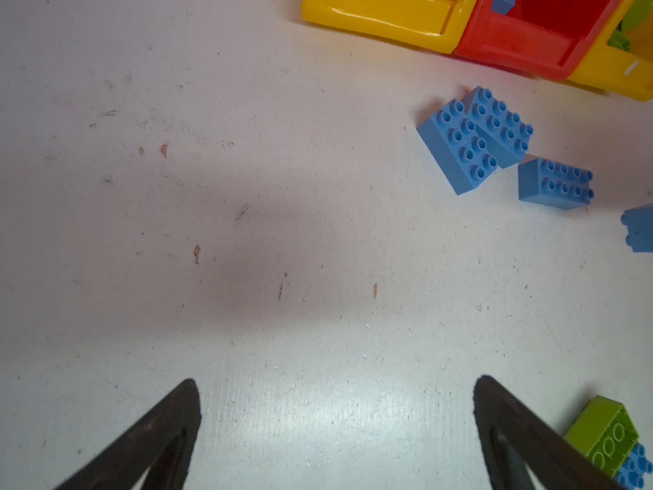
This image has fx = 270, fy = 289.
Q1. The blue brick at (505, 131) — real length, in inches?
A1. ~2.7 inches

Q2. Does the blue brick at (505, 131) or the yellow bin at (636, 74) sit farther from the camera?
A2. the yellow bin

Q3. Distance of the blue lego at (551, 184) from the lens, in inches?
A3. ~9.3 inches

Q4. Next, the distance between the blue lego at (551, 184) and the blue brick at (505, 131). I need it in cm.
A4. ~6.2 centimeters

